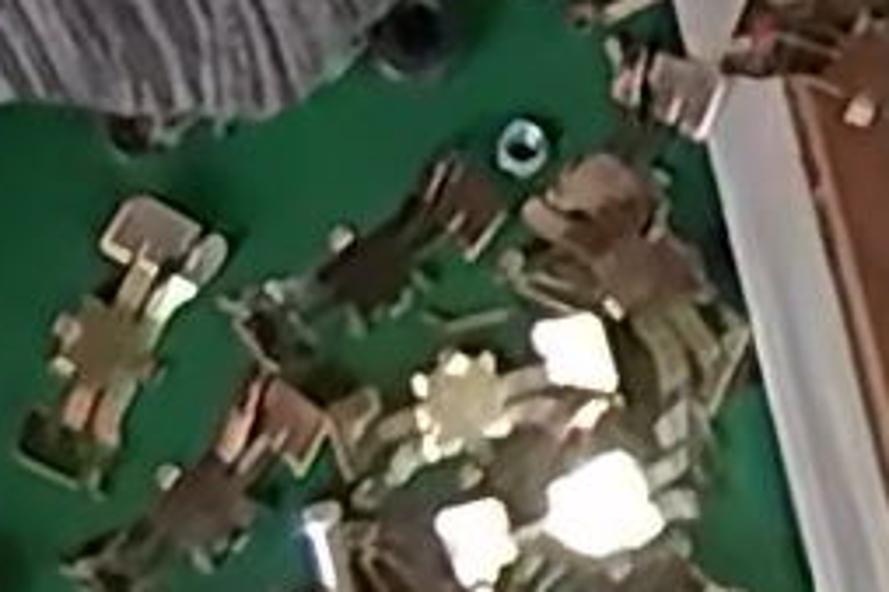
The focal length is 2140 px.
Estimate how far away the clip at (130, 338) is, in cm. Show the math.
Edges: (183, 211), (40, 474)
Real size ≈ 5.5 cm
Apparent size = √((183 − 40)² + (474 − 211)²) = 299 px
Distance = focal length × real size / apparent size = 2140 × 5.5 / 299 = 39.4 cm
